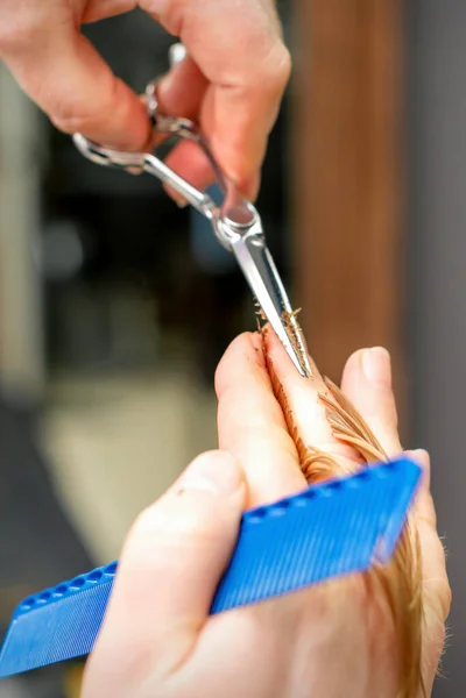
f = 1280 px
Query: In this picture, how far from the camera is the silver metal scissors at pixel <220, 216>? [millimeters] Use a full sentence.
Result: The estimated depth of the silver metal scissors at pixel <220, 216> from the camera is 427 mm.
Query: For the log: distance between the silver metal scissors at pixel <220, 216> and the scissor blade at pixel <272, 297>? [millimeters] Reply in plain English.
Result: Straight-line distance, the silver metal scissors at pixel <220, 216> to the scissor blade at pixel <272, 297>: 47 mm.
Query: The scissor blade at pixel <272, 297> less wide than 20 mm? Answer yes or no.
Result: Yes.
